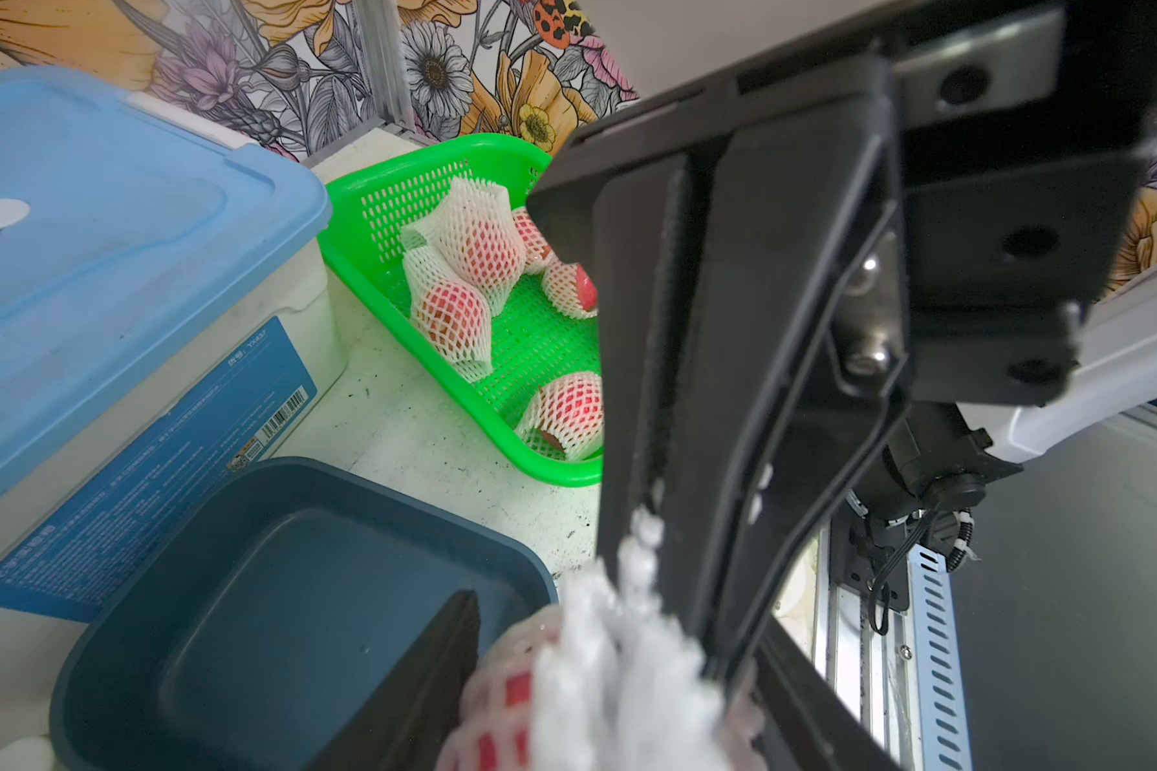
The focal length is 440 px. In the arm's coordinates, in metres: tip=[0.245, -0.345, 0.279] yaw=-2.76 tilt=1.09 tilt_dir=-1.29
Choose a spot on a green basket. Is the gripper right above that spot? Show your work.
Green basket: pixel (545, 346)
Spot straight below the gripper: (535, 673)
Offset right in the picture ≈ -0.015 m (measured parallel to the ground, though from here the point appears right of the landing spot)
Offset up in the picture ≈ 0.280 m
Picture right, in the arm's axes = (cos(yaw), sin(yaw)) = (cos(-2.76), sin(-2.76)) = (-0.928, -0.372)
Picture up, in the arm's axes = (-sin(yaw), cos(yaw)) = (0.372, -0.928)
Move = offset right * picture right + offset up * picture up = -0.015 * (-0.928, -0.372) + 0.280 * (0.372, -0.928) = (0.118, -0.254) m
New position = tip + move = (0.245, -0.345) + (0.118, -0.254) = (0.363, -0.599) m
Length of the move = sqrt(0.118^2 + (-0.254)^2) = 0.280 m
Lined up (within 0.02 m)? 0.280 >= 0.02, so no
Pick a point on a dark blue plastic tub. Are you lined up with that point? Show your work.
Dark blue plastic tub: pixel (230, 659)
Spot straight below the gripper: (535, 673)
Offset right in the picture ≈ -0.200 m
Offset up in the picture ≈ 0.007 m
Picture right, in the arm's axes = (cos(yaw), sin(yaw)) = (cos(-2.76), sin(-2.76)) = (-0.928, -0.372)
Picture up, in the arm's axes = (-sin(yaw), cos(yaw)) = (0.372, -0.928)
Move = offset right * picture right + offset up * picture up = -0.200 * (-0.928, -0.372) + 0.007 * (0.372, -0.928) = (0.188, 0.068) m
New position = tip + move = (0.245, -0.345) + (0.188, 0.068) = (0.433, -0.277) m
Length of the move = sqrt(0.188^2 + 0.068^2) = 0.200 m
Lined up (within 0.02 m)? 0.200 >= 0.02, so no
